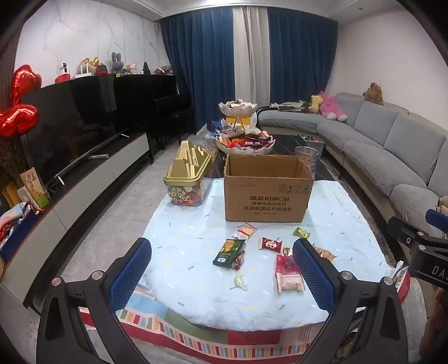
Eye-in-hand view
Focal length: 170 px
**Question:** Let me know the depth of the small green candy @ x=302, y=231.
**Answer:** 16.8 inches

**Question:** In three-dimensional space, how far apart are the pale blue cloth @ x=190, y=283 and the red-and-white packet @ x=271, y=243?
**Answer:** 8.4 inches

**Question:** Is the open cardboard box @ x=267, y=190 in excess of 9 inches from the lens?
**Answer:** yes

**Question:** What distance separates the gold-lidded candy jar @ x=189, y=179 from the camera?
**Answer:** 20.4 inches

